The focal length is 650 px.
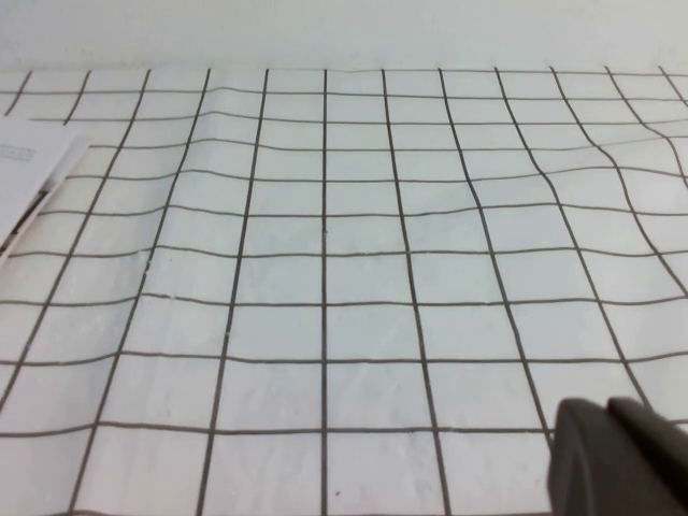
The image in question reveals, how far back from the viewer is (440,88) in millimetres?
522

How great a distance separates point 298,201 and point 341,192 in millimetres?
29

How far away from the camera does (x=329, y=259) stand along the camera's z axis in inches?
14.37

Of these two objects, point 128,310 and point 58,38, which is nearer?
point 128,310

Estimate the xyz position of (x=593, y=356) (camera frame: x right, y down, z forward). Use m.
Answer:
(0.122, 0.041, 0.317)

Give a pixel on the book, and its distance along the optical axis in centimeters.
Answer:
(30, 161), 41.0 centimeters

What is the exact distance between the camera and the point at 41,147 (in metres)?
0.423

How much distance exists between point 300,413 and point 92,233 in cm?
17.4

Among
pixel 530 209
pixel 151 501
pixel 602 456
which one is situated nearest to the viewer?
pixel 602 456

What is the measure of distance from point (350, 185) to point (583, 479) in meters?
0.336

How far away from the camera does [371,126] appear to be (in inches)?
18.76

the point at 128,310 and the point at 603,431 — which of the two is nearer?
the point at 603,431

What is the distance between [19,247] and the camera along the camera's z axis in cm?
36.4

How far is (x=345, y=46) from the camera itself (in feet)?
1.744

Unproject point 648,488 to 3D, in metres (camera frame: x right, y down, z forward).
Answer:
(0.040, 0.028, 0.086)

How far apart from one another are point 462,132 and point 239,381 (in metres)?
0.267

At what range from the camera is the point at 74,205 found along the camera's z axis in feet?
1.291

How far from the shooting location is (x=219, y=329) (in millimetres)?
323
